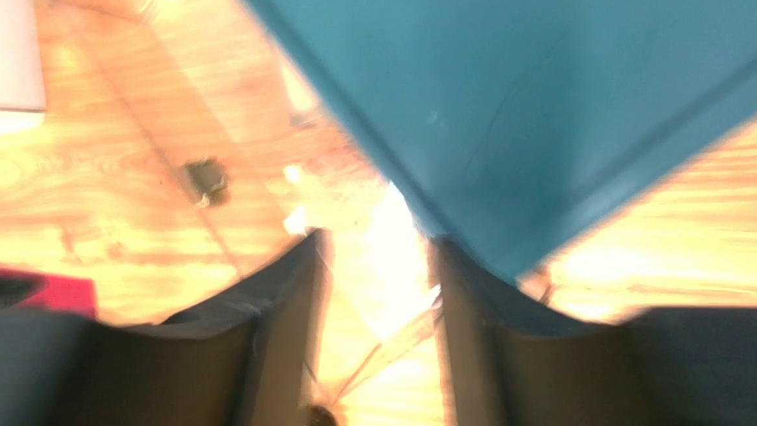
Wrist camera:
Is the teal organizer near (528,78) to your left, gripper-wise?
Nope

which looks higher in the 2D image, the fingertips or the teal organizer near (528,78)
The teal organizer near (528,78)

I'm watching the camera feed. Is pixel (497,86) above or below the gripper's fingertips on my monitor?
Above

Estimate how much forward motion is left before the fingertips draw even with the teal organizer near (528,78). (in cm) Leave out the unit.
6.8

